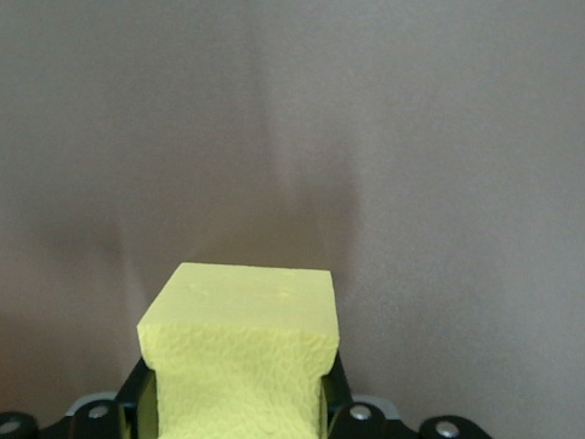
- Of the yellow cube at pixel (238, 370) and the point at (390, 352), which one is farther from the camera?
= point at (390, 352)
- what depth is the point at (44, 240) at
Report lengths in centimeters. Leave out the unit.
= 19.0
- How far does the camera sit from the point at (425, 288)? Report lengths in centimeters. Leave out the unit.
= 19.3
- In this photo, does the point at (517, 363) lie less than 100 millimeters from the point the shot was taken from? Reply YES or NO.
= NO
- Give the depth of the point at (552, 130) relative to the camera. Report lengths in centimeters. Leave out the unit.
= 18.3
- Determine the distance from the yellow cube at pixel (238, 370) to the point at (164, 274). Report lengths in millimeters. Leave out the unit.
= 73
